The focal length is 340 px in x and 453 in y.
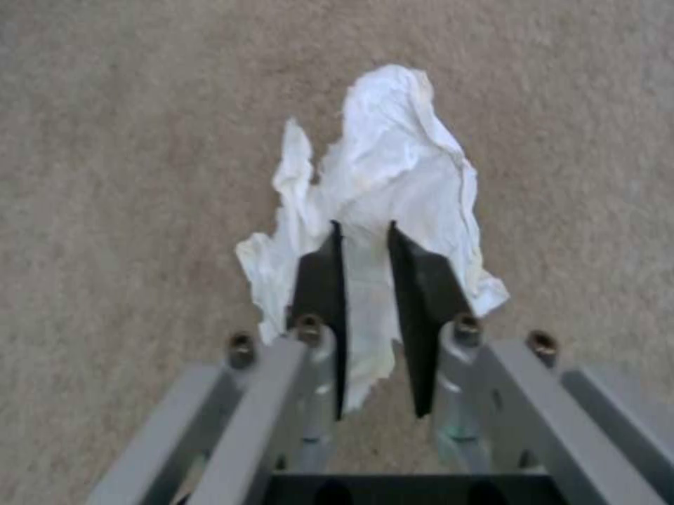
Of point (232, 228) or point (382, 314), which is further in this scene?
point (232, 228)

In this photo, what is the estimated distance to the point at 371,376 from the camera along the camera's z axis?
130 millimetres

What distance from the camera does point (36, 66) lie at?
0.20 meters

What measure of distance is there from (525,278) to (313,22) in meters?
0.14

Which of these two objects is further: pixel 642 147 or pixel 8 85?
pixel 8 85

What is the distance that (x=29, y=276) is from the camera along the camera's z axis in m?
0.18

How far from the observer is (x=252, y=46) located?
18.0cm

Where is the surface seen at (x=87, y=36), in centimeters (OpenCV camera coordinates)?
(-14.6, -9.4, 19.8)

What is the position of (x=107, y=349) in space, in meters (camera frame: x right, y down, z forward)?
(-0.114, 0.037, 0.166)

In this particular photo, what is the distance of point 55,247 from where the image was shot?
0.18 m

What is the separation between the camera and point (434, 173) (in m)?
0.14

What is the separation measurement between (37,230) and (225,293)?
11.3 cm

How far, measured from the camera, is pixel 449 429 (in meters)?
0.09

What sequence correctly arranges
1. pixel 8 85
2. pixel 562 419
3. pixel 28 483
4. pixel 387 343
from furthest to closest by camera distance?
pixel 8 85
pixel 28 483
pixel 387 343
pixel 562 419

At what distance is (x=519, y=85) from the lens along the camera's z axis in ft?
0.52

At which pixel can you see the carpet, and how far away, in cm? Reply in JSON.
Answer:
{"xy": [105, 176], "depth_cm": 18.1}

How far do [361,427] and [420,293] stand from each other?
2.73 inches

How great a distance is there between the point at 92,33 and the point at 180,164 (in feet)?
0.29
